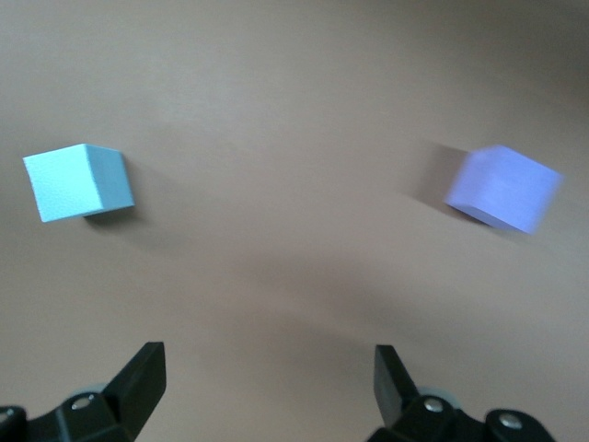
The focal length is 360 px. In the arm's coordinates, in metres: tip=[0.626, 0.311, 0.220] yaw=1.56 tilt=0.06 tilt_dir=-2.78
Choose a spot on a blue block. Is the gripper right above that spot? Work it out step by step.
Blue block: at (78, 180)
Where the gripper would land: (289, 264)
Gap right in the image ≈ -0.186 m
Gap up in the image ≈ 0.091 m
Image right, in the arm's axes = (cos(yaw), sin(yaw)) = (cos(1.56), sin(1.56)) = (0.011, 1.000)
Image up, in the arm's axes = (-sin(yaw), cos(yaw)) = (-1.000, 0.011)
Move = gap right × image right + gap up × image up = -0.186 × (0.011, 1.000) + 0.091 × (-1.000, 0.011) = (-0.093, -0.185) m
Goal = tip + move = (0.626, 0.311) + (-0.093, -0.185) = (0.533, 0.126) m
Length of the move = √((-0.093)² + (-0.185)²) = 0.207 m
Lined up (within 0.02 m)? 0.207 ≥ 0.02, so no
